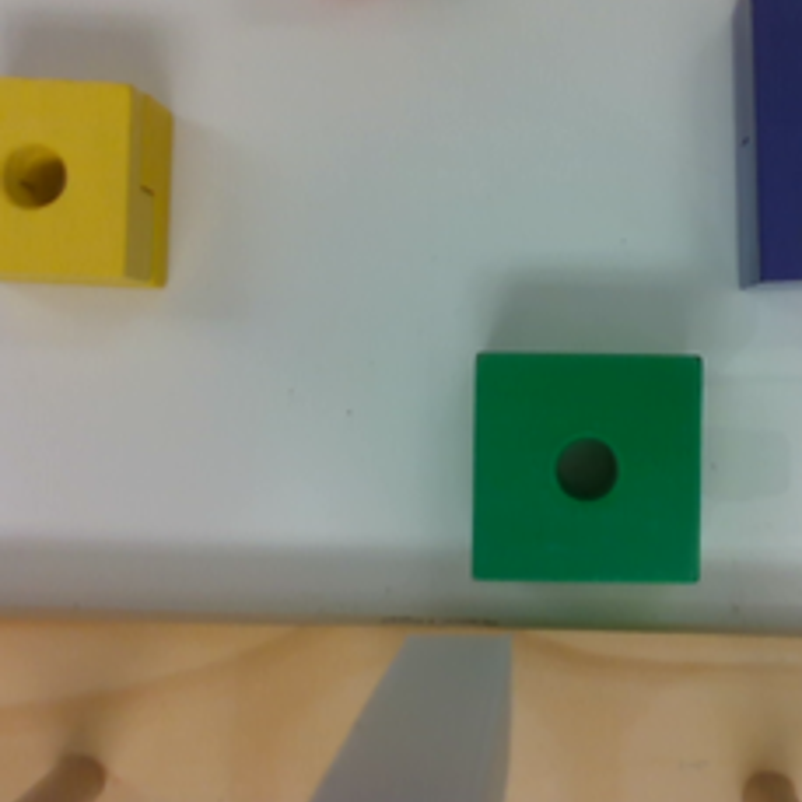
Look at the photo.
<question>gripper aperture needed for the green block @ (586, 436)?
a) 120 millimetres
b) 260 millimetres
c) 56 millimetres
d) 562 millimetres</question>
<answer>c</answer>
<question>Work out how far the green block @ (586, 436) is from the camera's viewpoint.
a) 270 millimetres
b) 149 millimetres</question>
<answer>a</answer>
